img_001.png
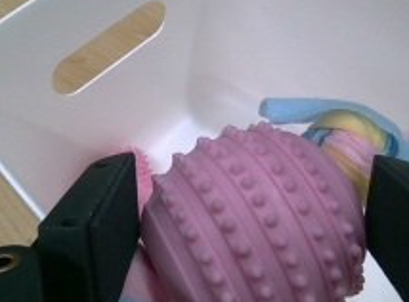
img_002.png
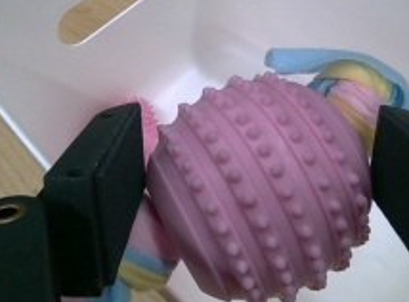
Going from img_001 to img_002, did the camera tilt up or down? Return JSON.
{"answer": "down"}

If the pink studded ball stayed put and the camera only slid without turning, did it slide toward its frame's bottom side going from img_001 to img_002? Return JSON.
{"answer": "yes"}

